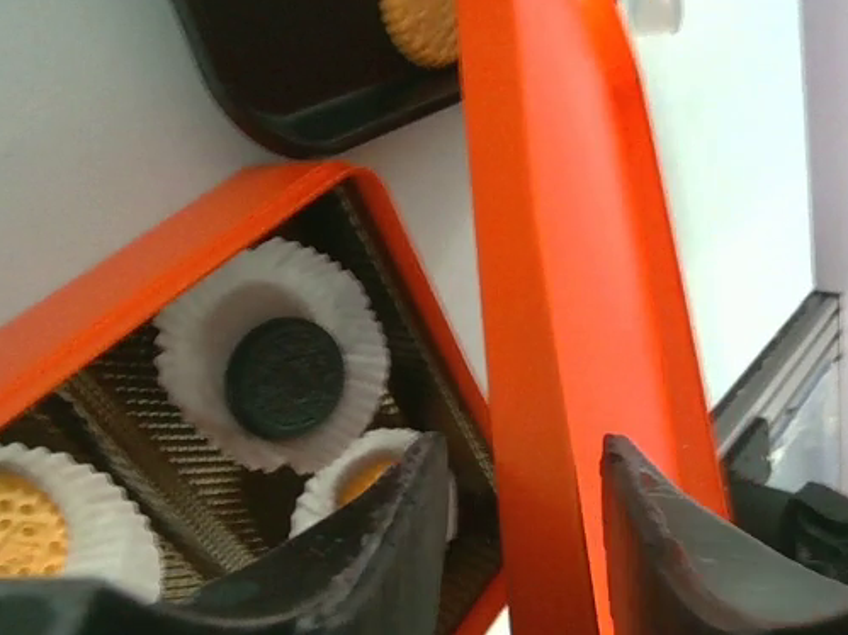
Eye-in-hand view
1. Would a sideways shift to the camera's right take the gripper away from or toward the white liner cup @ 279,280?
Away from
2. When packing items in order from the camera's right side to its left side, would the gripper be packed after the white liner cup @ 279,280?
No
